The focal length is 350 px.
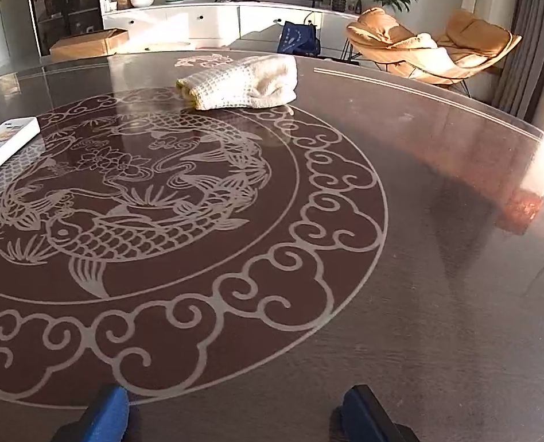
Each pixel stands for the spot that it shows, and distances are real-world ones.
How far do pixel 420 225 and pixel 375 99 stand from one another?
22.0 cm

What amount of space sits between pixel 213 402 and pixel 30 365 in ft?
0.260

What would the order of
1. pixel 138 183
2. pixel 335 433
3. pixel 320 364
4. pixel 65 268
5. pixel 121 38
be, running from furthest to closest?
pixel 121 38
pixel 138 183
pixel 65 268
pixel 320 364
pixel 335 433

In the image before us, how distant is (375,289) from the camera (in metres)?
0.158

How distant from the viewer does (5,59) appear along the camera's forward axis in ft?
10.639

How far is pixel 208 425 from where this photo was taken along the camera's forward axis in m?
0.104

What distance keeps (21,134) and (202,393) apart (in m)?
0.273

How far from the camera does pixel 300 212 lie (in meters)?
0.196

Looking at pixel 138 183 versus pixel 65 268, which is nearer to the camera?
pixel 65 268

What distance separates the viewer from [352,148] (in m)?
0.264

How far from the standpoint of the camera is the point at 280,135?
0.883 feet

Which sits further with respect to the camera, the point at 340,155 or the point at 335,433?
the point at 340,155

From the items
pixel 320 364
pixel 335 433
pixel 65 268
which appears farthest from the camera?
pixel 65 268

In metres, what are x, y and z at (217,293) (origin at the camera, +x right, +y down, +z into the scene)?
(-0.023, 0.031, 0.148)

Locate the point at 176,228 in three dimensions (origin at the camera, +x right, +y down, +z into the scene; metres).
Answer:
(-0.049, 0.003, 0.179)

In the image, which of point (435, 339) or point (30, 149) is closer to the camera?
point (435, 339)

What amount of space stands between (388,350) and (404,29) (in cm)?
217.8

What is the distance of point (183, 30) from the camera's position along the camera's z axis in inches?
100.01

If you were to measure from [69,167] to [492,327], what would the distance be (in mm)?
282

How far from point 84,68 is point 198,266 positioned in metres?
0.474

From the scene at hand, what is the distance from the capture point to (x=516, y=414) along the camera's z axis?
0.112 metres

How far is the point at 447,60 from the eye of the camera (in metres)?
1.430

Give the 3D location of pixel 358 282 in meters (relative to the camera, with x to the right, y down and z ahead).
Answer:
(0.041, 0.027, 0.160)
